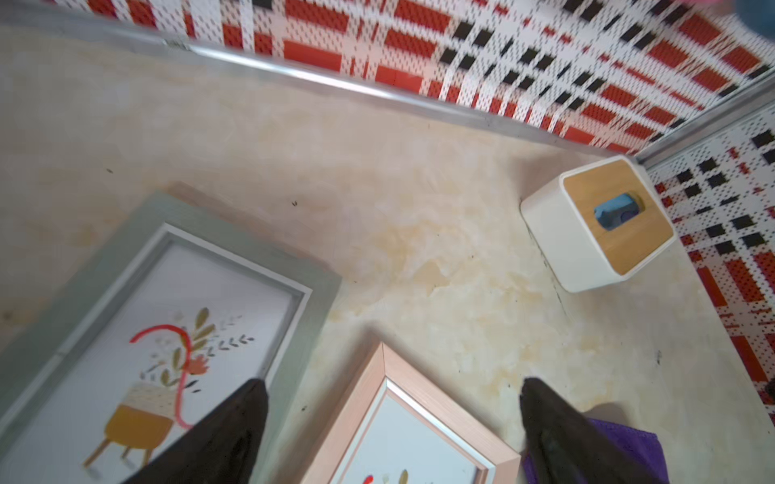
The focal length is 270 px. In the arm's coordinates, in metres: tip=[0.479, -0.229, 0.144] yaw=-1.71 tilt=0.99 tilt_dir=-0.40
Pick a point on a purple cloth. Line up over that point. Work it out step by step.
Purple cloth: pixel (639, 442)
Spot straight below the gripper: (327, 389)
Offset right in the image ≈ 0.287 m
Offset up in the image ≈ -0.043 m
Image right, in the arm's axes = (cos(yaw), sin(yaw)) = (cos(-1.71), sin(-1.71)) = (-0.139, -0.990)
Image up, in the arm's axes = (-sin(yaw), cos(yaw)) = (0.990, -0.139)
Move = offset right × image right + offset up × image up = 0.287 × (-0.139, -0.990) + (-0.043) × (0.990, -0.139) = (-0.082, -0.278) m
Target = tip + move = (0.479, -0.229) + (-0.082, -0.278) = (0.397, -0.507) m
Distance to move = √((-0.082)² + (-0.278)²) = 0.290 m
Lined up to begin with (within 0.02 m)? 0.290 ≥ 0.02, so no
